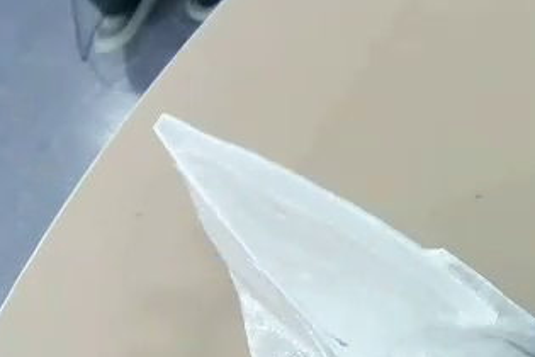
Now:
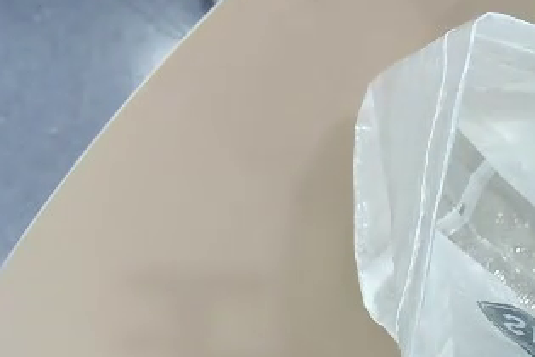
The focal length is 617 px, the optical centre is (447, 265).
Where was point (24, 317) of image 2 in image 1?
out of view
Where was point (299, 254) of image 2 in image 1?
out of view
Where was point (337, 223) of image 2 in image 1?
out of view
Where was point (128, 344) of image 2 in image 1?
out of view
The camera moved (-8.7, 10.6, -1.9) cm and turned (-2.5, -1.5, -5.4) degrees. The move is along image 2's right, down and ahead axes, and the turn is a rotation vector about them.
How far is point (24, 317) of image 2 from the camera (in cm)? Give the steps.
In image 1: out of view, so can't triangulate
Estimated depth ≈ 33.2 cm
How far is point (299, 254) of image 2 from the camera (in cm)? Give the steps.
In image 1: out of view, so can't triangulate
Estimated depth ≈ 36.2 cm
